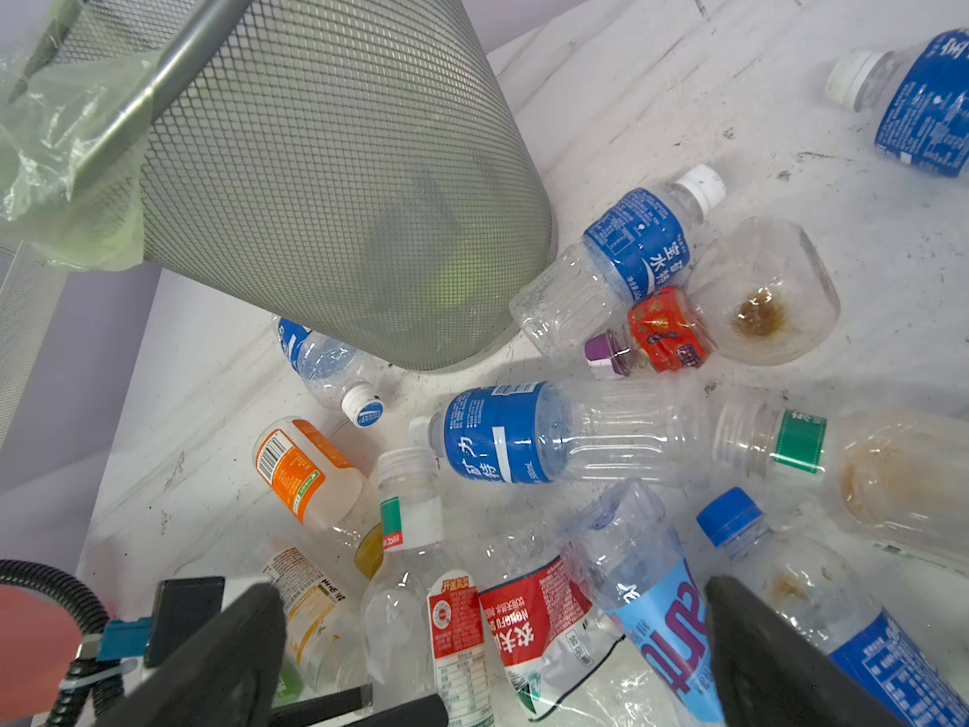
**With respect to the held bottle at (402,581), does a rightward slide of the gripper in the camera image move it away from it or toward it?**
Away from it

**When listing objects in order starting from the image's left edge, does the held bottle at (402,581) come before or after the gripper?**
Before

